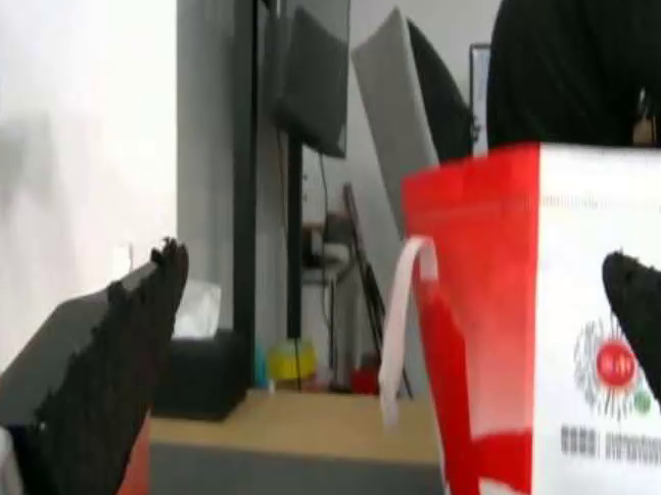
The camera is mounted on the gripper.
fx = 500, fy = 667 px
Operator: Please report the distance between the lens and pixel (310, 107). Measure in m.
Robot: Around 1.178 metres.
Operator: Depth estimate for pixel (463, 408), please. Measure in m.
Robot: Around 0.300 metres.
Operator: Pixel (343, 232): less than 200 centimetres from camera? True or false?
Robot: False.
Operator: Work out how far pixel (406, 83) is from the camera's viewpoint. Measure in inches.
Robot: Around 67.5 inches.
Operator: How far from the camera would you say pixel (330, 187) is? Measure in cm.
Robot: Around 312.0 centimetres.
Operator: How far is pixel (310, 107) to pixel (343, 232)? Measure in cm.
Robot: Around 154.7 centimetres.
